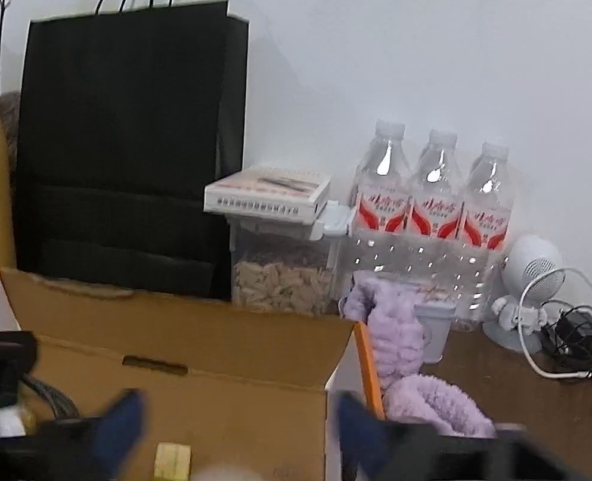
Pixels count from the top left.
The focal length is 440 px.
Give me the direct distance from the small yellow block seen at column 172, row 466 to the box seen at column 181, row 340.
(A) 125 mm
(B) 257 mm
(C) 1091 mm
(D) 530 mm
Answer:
(A) 125 mm
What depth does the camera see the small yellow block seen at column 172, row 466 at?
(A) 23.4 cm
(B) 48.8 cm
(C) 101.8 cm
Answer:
(A) 23.4 cm
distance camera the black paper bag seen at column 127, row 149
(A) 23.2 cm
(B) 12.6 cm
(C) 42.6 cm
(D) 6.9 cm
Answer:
(C) 42.6 cm
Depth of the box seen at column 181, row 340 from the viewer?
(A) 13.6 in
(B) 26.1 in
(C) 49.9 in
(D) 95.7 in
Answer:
(A) 13.6 in
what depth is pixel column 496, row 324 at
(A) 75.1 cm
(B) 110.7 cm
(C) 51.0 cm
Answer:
(C) 51.0 cm
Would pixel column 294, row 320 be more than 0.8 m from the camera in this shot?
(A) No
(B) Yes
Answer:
(A) No
